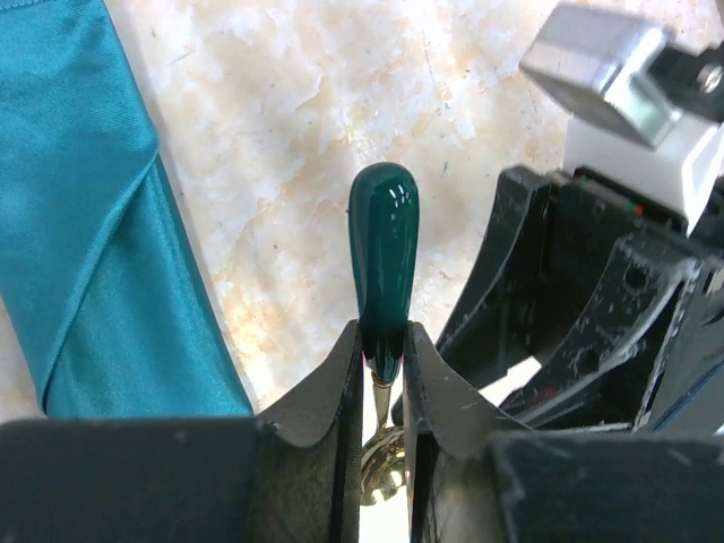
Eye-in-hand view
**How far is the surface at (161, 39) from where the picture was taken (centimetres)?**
About 25.1 cm.

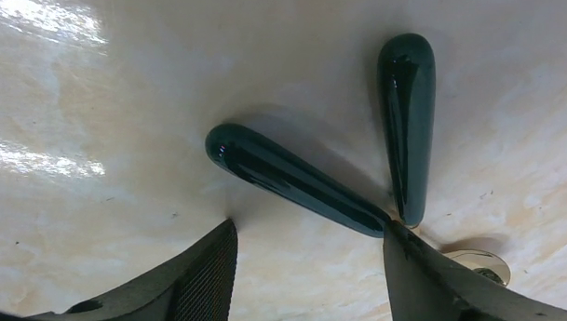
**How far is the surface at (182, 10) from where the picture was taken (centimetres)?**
About 9.0 cm.

